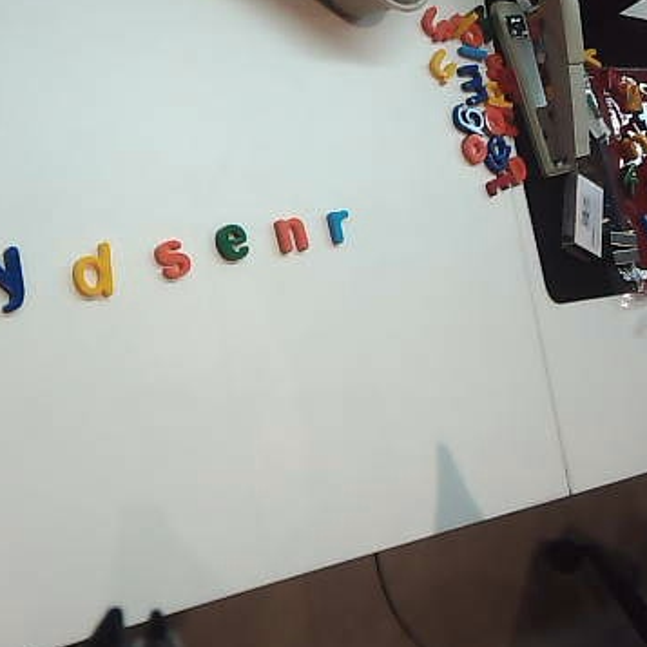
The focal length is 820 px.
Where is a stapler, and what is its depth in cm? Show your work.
Location: (542, 42)
Endpoints: (534, 12), (575, 170)
Span in the image = sqrt((575 - 534)**2 + (170 - 12)**2) = 163 px
Real span ~ 14.3 cm
Depth = focal length * real span / span in the image = 820 * 14.3 / 163 = 71.9 cm
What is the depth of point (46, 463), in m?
0.447
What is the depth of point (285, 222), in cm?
56.3
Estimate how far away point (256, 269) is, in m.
0.548
